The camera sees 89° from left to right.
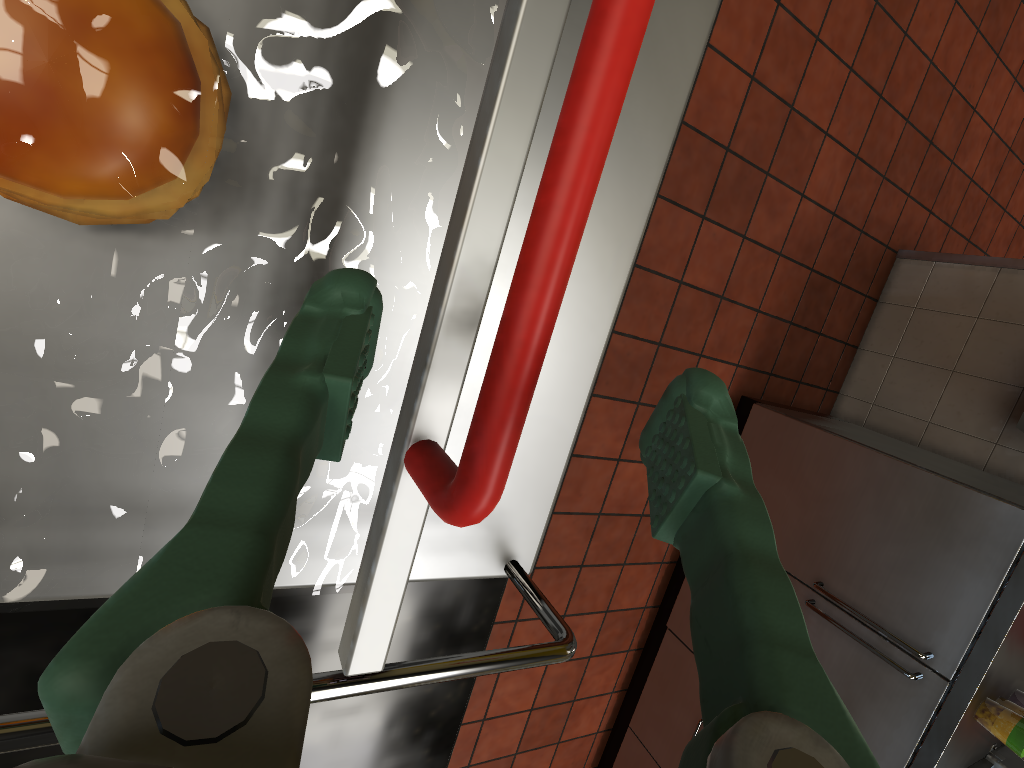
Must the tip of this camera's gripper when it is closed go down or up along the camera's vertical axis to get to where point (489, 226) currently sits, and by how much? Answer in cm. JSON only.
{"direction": "up", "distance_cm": 4.6}

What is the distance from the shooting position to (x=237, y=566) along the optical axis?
0.062 metres

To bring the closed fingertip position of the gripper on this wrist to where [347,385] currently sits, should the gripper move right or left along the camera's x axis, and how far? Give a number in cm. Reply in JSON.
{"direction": "left", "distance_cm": 3.3}

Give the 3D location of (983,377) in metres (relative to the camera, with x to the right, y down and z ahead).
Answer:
(1.640, -0.023, 1.808)

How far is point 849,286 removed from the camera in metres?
2.012

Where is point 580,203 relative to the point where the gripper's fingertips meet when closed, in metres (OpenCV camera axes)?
(0.014, -0.040, -0.012)

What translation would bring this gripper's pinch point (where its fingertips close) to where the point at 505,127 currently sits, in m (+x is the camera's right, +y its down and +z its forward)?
(-0.004, -0.074, 0.021)

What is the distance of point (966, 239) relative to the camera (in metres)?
2.308

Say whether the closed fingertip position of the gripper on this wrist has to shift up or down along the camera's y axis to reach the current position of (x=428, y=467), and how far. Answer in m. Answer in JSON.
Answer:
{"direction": "down", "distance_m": 0.029}

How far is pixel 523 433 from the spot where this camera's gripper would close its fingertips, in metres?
0.161

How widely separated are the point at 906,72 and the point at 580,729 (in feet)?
8.855

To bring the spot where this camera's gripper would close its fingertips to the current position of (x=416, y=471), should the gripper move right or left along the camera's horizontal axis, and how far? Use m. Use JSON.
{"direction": "left", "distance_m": 0.033}

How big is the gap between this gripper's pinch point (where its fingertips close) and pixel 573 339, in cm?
15.9

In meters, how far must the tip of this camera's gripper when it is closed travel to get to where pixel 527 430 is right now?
0.161

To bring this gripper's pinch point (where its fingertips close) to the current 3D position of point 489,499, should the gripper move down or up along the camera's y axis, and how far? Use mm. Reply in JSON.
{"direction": "down", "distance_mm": 34}

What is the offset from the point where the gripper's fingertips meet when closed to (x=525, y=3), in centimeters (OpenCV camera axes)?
(0.2, -10.6, 1.3)

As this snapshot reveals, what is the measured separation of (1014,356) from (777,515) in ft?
3.257

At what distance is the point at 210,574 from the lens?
2.38 inches

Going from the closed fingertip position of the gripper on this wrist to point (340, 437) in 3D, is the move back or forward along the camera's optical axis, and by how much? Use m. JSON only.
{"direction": "back", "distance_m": 0.033}

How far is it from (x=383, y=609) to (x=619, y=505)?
5.510ft
